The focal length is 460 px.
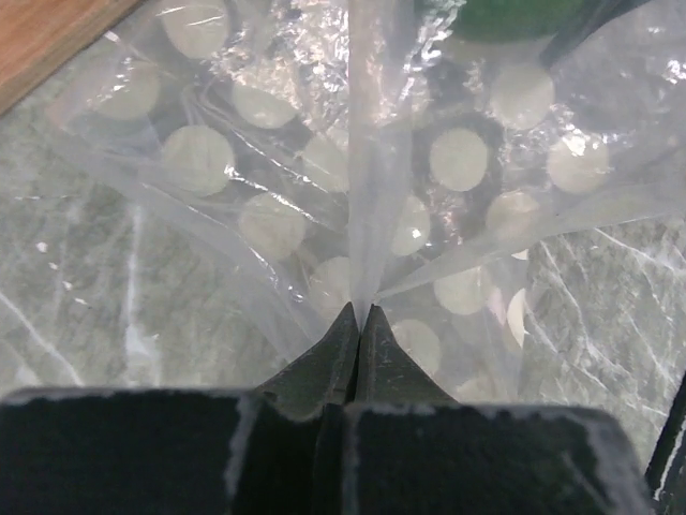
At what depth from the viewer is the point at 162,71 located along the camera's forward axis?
241 mm

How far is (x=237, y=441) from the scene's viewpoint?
34mm

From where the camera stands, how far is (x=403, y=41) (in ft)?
0.850

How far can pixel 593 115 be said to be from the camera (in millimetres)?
276

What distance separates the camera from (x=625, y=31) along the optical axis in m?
0.284

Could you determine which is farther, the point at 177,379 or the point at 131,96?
the point at 131,96

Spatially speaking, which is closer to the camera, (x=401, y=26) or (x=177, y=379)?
(x=177, y=379)

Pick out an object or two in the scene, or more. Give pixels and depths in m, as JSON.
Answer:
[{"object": "bag", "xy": [255, 160], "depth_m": 0.240}]

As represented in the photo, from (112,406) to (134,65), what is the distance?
0.804ft

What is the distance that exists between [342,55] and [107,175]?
0.438 feet

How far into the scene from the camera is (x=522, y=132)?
0.267 metres

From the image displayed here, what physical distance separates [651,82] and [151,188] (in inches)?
12.18

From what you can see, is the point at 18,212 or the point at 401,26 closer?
the point at 18,212

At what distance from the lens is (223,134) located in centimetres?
24.0

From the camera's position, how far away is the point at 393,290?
23.8 centimetres

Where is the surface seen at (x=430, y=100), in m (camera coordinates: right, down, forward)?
(0.050, -0.090, 0.261)

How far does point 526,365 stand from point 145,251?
20.2 cm

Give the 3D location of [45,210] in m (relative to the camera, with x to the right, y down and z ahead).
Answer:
(-0.133, -0.021, 0.220)
